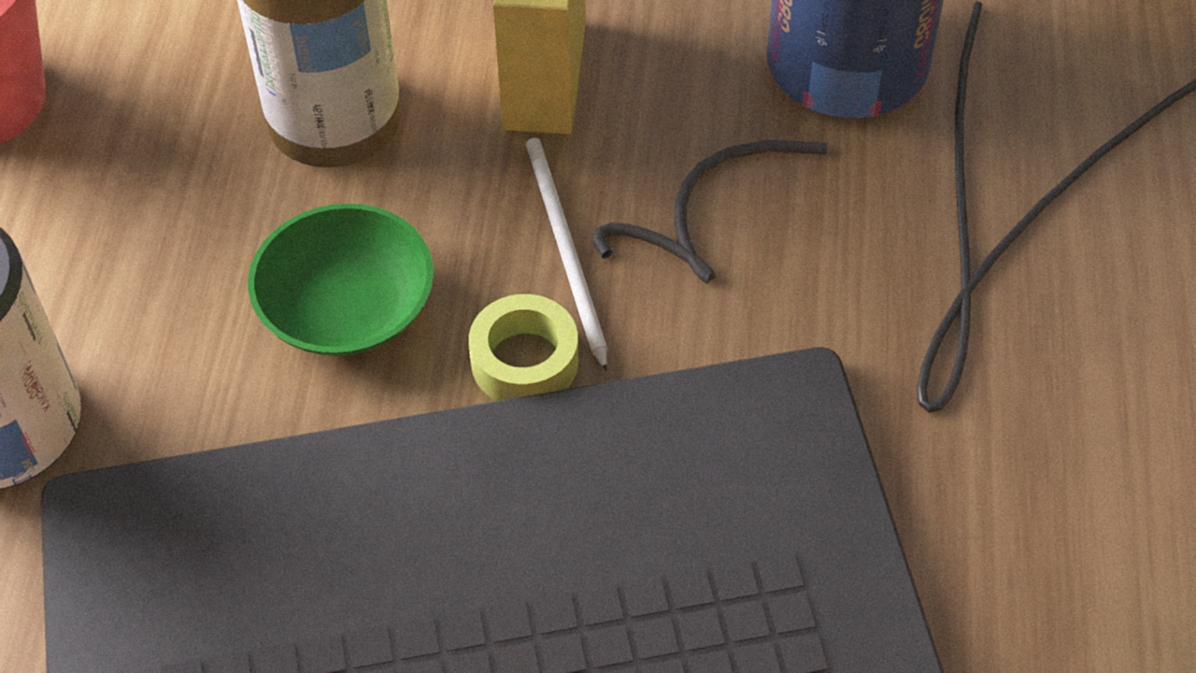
Tell me how far into the scene the pen near (567, 251) sits, measured from the camera. Use cm. -> Close to 88.0 centimeters.
Kindly provide the distance between point (440, 618) and the box near (539, 63). Use cm. -> I'd say 27.6 centimeters.
distance from point (614, 122) to the pen near (567, 251)? Use cm. -> I get 8.9 centimeters.
Now find how far point (1103, 463) is from point (783, 538). Use cm. -> Just about 15.1 centimeters.
Guess how far point (440, 618) is from the lens. Use cm. -> It's about 76.7 centimeters away.
Compute the depth of the box near (539, 63) in camera coordinates. Use cm. -> Approximately 88.9 centimeters.
